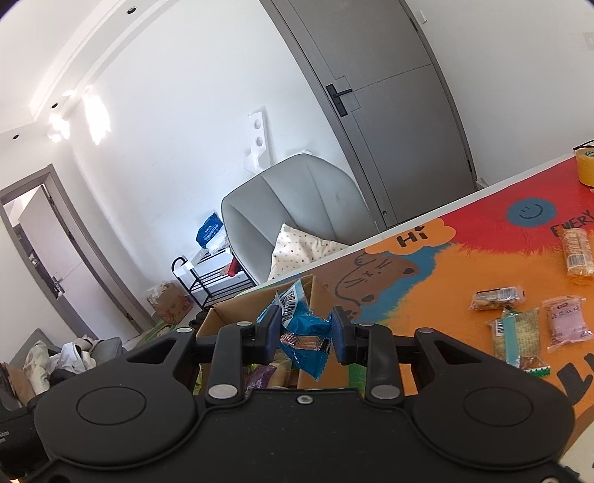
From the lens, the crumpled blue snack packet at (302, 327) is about 0.13 m away.
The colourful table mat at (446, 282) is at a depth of 0.33 m.
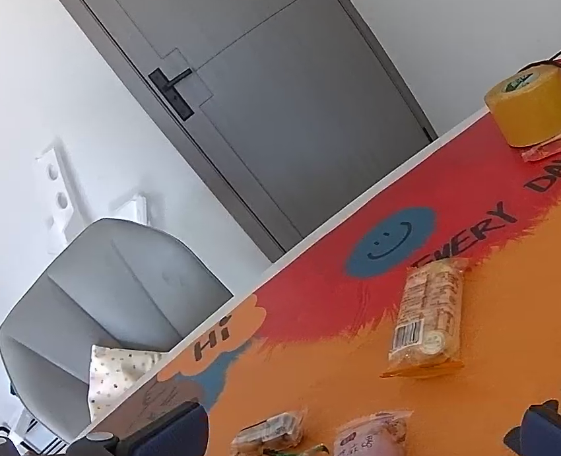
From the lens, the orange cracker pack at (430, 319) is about 0.28 m away.
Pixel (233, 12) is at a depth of 1.78 m.
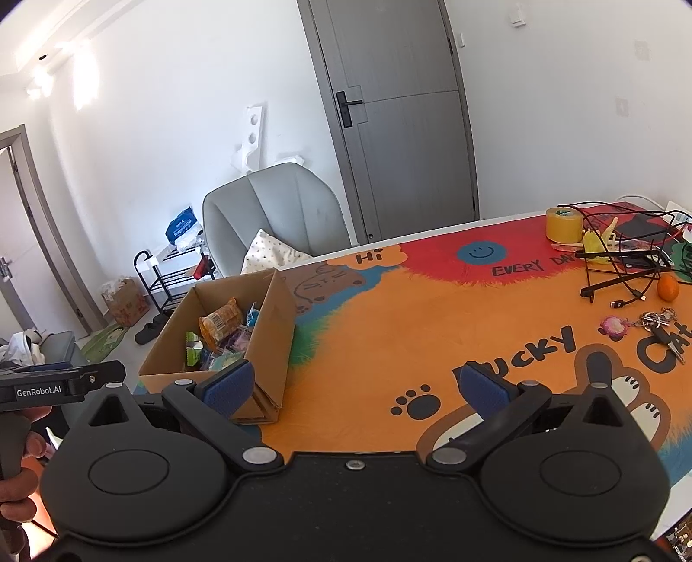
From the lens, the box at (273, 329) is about 0.38 m away.
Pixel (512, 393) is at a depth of 0.09 m.
